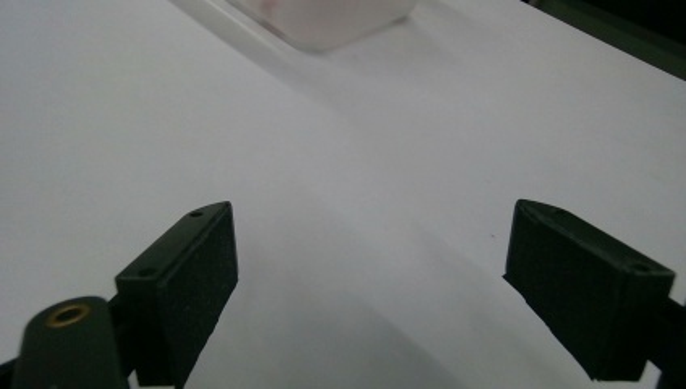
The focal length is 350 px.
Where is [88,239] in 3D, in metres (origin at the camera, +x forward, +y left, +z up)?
(0.129, 0.094, -0.017)

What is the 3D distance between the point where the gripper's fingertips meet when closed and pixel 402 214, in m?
0.057

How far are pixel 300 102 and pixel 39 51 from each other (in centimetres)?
13.9

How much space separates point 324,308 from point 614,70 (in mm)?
347

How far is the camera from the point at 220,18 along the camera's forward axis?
23.9 cm

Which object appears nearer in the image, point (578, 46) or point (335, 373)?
point (335, 373)

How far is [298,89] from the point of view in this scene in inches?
8.17

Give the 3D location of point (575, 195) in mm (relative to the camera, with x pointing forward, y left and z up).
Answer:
(200, -133, -1)

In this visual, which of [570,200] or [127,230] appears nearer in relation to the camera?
[127,230]

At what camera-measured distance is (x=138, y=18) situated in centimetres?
22.1

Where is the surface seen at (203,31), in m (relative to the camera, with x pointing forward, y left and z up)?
(0.226, 0.090, 0.105)

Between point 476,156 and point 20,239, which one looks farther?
point 476,156

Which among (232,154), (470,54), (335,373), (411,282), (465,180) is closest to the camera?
(335,373)

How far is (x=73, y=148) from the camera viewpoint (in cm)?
15.2

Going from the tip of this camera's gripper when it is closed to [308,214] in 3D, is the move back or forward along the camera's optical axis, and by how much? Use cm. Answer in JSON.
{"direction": "forward", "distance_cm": 4.3}

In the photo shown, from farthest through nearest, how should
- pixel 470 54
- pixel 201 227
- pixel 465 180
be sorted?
pixel 470 54 → pixel 465 180 → pixel 201 227

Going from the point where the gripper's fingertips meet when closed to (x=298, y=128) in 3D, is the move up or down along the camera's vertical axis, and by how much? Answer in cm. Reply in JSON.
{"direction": "up", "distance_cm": 4.1}

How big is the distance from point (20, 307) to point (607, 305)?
160 millimetres

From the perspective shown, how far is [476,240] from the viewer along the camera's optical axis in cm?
16.5

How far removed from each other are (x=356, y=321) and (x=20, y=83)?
0.194 m

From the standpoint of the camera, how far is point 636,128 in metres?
0.260

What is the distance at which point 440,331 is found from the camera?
13.5 cm

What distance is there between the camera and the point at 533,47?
12.18 inches

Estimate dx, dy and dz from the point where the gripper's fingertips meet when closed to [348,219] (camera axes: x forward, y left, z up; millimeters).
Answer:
(46, 6, -5)

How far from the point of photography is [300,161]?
0.568 ft

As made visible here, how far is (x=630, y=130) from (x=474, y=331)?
0.223m
